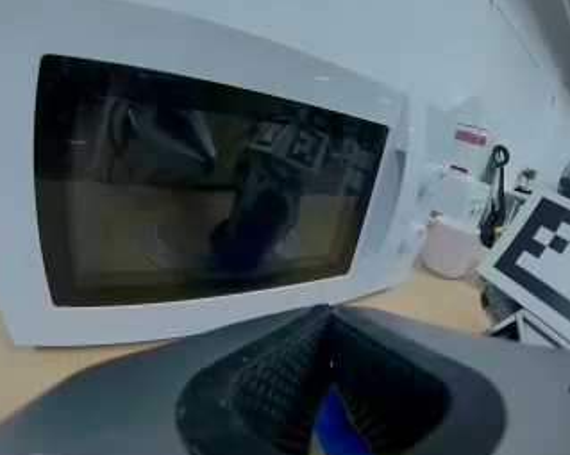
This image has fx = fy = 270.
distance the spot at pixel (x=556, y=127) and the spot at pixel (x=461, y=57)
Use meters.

roughly 3.067 m

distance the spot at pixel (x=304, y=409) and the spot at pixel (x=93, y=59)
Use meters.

roughly 0.196 m

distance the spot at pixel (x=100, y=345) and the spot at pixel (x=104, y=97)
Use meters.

roughly 0.204 m

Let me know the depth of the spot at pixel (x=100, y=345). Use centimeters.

roughly 21.9 cm

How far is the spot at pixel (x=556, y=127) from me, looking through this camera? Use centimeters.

roughly 248.8 cm

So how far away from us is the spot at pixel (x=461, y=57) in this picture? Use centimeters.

roughly 119.7 cm

